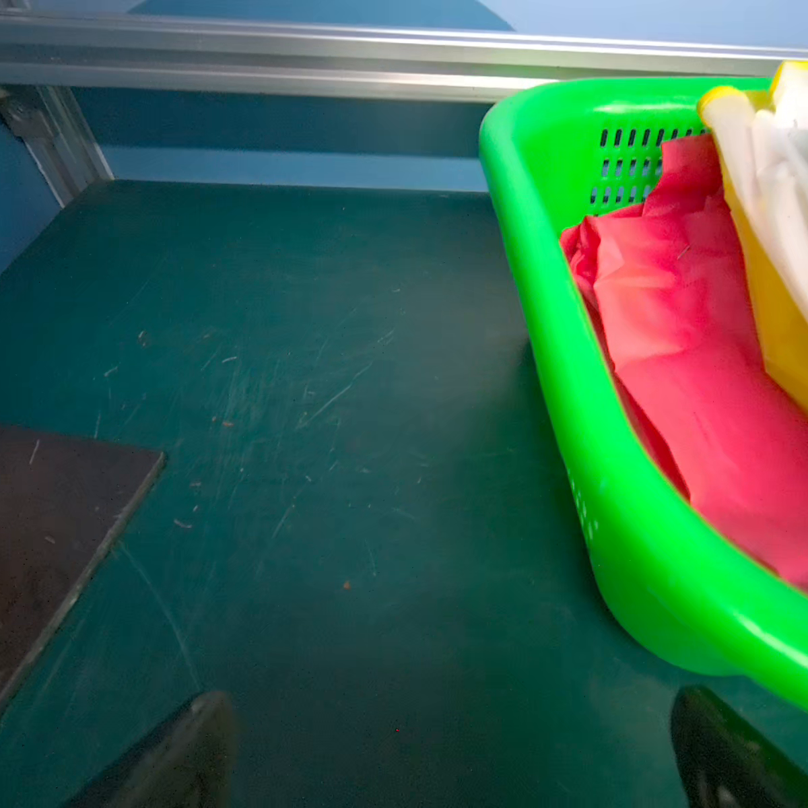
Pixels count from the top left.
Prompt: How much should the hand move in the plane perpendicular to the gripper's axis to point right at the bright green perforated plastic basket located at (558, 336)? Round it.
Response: The offset is 1 in right and 2 in up.

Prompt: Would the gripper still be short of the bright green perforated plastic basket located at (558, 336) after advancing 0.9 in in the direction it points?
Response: Yes.

